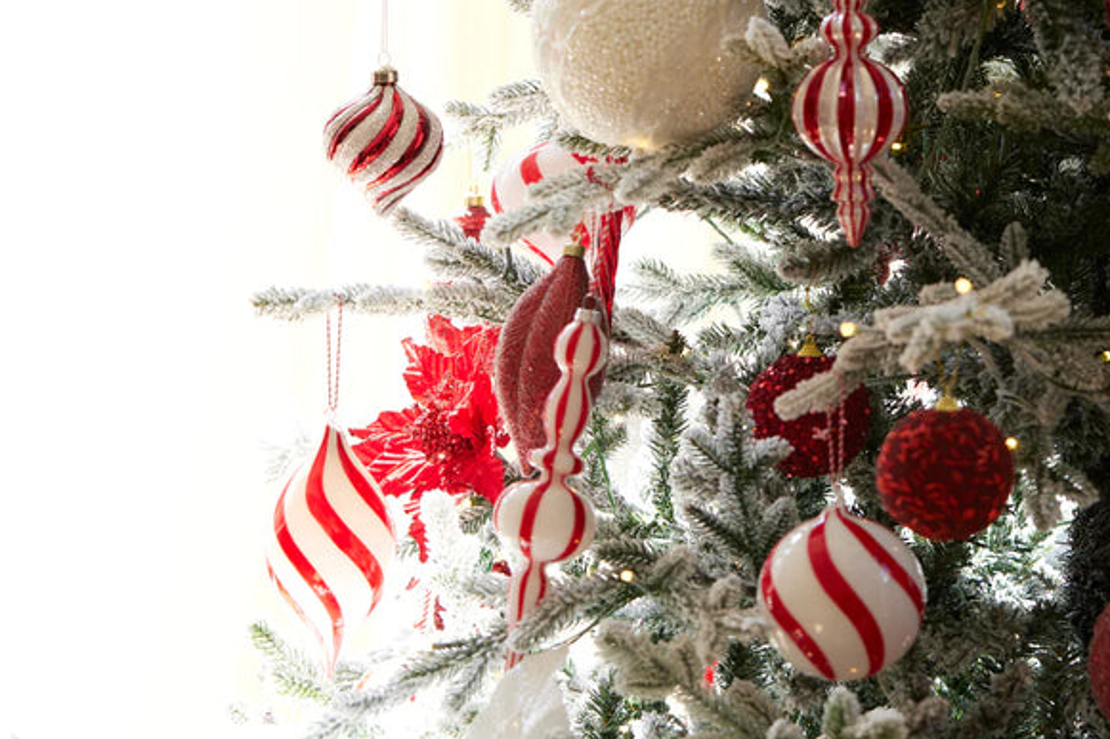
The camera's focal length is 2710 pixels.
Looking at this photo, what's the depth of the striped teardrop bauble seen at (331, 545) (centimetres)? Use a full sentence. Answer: The range from the camera to the striped teardrop bauble seen at (331, 545) is 156.6 centimetres.
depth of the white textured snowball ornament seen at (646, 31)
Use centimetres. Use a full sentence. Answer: The camera sees the white textured snowball ornament seen at (646, 31) at a depth of 134.9 centimetres.
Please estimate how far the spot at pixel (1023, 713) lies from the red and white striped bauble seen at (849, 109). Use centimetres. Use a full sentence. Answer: The 3D distance between the spot at pixel (1023, 713) and the red and white striped bauble seen at (849, 109) comes to 33.9 centimetres.
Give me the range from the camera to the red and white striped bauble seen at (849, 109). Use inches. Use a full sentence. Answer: In camera coordinates, the red and white striped bauble seen at (849, 109) has a depth of 51.8 inches.
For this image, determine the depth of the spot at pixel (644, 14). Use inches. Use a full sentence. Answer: In this image, the depth of the spot at pixel (644, 14) is roughly 53.1 inches.
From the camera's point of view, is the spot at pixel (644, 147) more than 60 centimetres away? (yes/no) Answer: Yes
